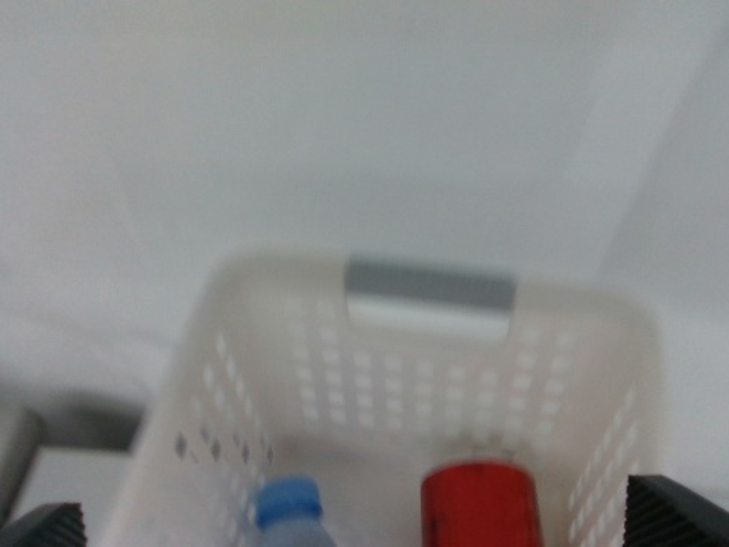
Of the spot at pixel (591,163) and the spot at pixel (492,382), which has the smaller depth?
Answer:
the spot at pixel (591,163)
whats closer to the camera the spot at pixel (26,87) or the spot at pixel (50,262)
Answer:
the spot at pixel (26,87)
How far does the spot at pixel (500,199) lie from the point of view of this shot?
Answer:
about 235 millimetres
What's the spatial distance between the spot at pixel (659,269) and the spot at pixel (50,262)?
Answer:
about 255 millimetres
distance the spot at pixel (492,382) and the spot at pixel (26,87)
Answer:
about 211 millimetres
